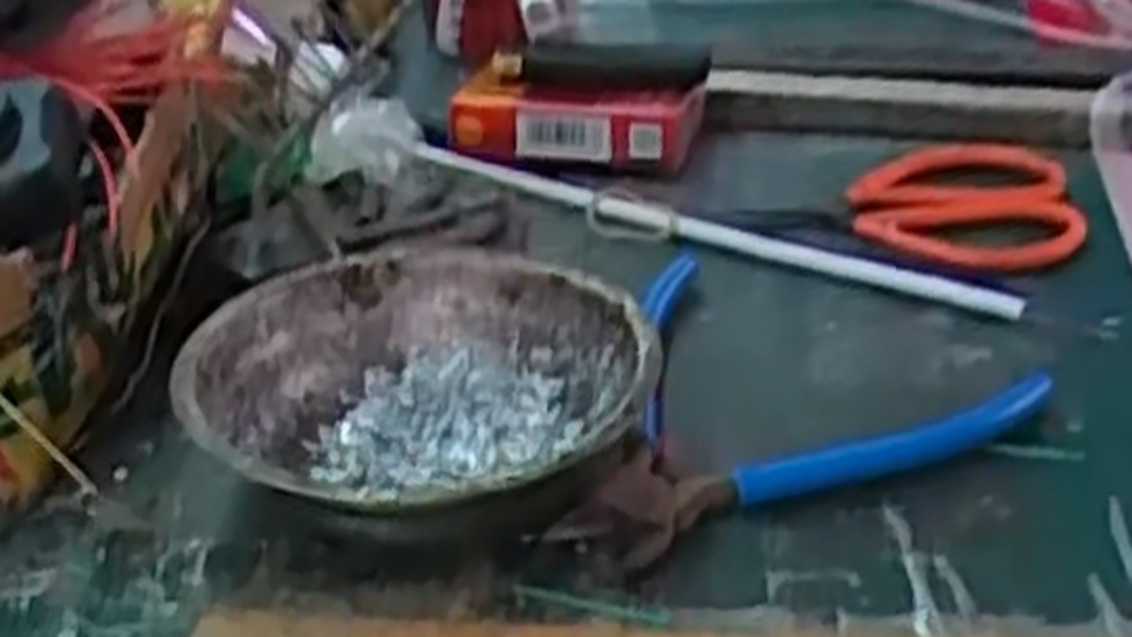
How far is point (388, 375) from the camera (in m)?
0.421
